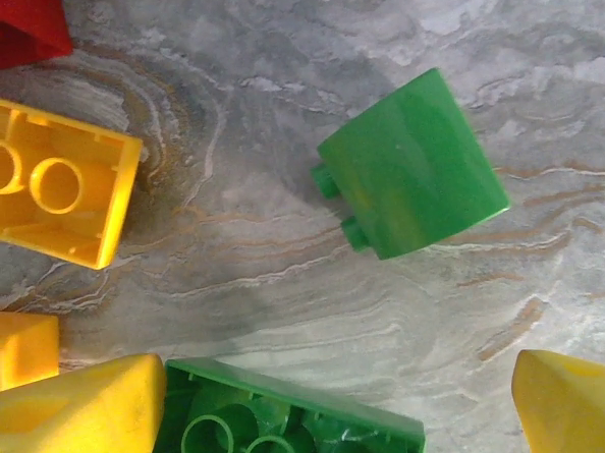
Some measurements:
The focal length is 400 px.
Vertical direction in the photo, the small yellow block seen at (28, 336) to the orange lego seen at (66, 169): up.
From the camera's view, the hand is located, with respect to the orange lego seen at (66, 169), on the right.
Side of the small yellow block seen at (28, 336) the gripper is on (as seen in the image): right
